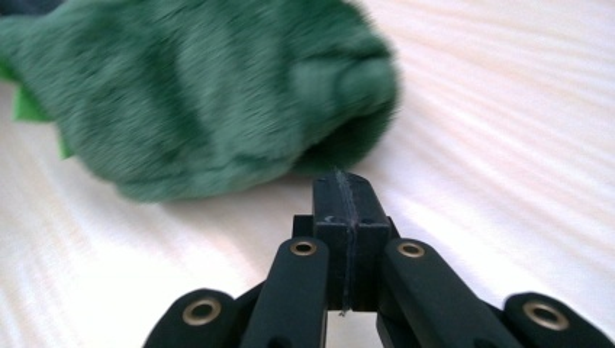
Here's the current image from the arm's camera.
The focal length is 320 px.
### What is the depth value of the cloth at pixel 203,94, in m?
Somewhere near 0.119 metres.

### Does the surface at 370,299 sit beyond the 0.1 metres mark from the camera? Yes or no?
no

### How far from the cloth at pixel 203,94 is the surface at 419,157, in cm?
They're about 10.5 centimetres apart.

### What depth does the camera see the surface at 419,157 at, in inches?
The depth is 6.2 inches.

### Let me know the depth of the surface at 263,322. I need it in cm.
5.0 centimetres from the camera.

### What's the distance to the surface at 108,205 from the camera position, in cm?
Estimated at 16.3 centimetres.

